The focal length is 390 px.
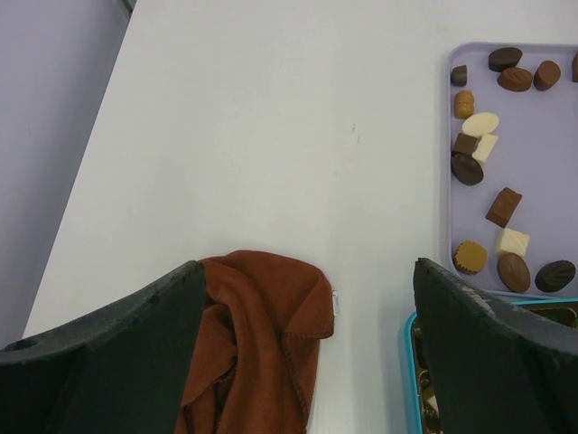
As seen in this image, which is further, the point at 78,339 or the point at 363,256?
the point at 363,256

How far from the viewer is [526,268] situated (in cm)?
33.8

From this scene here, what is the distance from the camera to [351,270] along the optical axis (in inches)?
14.97

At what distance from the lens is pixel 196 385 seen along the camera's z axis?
0.309 metres

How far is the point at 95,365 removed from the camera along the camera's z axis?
0.075 meters

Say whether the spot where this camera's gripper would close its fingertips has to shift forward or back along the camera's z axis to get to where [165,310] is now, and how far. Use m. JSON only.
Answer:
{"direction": "back", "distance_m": 0.040}

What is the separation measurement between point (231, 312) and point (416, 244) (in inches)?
7.43

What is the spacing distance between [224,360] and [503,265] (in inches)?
10.19

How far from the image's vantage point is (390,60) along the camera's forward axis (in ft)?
1.558

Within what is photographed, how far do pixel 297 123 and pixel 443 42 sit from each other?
0.699 feet

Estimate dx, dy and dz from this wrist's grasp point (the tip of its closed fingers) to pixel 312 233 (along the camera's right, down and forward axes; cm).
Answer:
(1.7, -0.2, 25.3)

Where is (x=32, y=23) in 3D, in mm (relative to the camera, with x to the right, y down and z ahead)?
(-292, -220, 461)

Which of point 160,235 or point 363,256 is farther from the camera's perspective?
point 160,235

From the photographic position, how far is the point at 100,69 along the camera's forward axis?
22.48 inches

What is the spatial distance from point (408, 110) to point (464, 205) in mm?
131

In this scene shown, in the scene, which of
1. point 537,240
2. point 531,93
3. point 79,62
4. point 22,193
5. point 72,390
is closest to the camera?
point 72,390

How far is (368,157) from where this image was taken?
0.426m

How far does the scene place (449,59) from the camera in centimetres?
45.7

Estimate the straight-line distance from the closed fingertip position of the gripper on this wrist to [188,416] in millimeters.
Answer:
232

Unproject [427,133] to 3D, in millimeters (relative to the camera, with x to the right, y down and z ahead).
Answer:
(155, -93, 427)

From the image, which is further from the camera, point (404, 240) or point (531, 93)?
point (531, 93)

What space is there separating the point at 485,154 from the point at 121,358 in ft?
1.293

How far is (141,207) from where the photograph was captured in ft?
1.468

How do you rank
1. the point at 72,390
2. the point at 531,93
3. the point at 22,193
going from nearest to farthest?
the point at 72,390, the point at 531,93, the point at 22,193

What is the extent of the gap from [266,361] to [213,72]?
0.366 metres

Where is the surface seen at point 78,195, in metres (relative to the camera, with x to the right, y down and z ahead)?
(-0.245, -0.025, 0.468)

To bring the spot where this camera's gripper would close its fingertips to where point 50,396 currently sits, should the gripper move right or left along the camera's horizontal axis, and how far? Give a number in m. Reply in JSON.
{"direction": "left", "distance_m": 0.044}
